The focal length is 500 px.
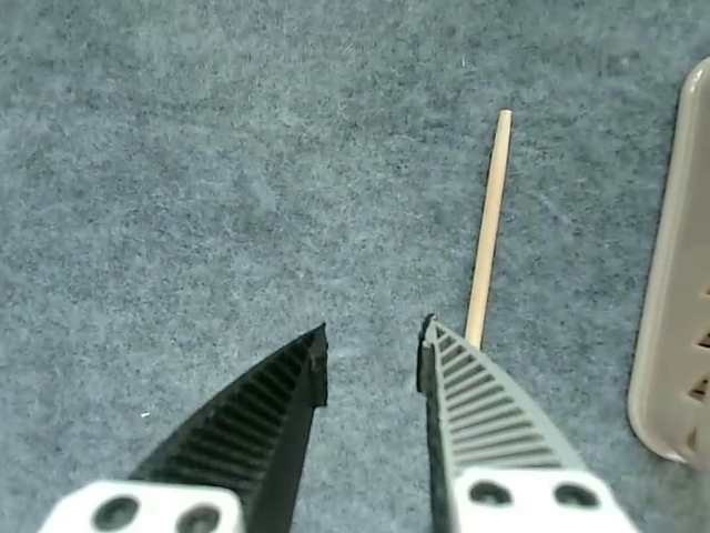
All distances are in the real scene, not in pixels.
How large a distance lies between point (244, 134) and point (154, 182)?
0.040 metres

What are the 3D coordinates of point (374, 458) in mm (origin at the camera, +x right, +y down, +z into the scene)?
(8, 71, 187)

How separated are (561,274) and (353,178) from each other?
8.4 centimetres

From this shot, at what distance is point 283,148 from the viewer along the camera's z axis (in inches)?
7.55

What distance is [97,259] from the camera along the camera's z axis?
0.655 feet

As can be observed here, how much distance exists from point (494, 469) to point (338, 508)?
125 mm

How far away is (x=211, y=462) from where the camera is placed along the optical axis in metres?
0.086

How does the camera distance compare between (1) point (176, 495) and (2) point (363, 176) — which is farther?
(2) point (363, 176)

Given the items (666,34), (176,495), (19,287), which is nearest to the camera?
(176,495)

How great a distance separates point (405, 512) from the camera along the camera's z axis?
0.609 feet

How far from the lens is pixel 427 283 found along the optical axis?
0.609 ft

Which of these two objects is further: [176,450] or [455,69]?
[455,69]

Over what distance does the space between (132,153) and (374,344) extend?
121 mm

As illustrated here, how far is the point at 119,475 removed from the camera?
198mm

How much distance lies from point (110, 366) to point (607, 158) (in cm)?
20.3

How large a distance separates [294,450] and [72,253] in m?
0.145

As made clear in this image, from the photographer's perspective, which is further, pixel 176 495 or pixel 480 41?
pixel 480 41

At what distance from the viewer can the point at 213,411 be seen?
9.8cm

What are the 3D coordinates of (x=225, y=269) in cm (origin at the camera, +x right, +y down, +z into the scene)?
(-5.0, 0.1, 19.4)

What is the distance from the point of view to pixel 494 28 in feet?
0.602

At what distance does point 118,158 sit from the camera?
0.652 feet

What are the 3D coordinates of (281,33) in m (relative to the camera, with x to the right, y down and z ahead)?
(-0.028, -0.089, 0.192)

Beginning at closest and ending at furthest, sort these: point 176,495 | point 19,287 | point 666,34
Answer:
point 176,495 → point 666,34 → point 19,287
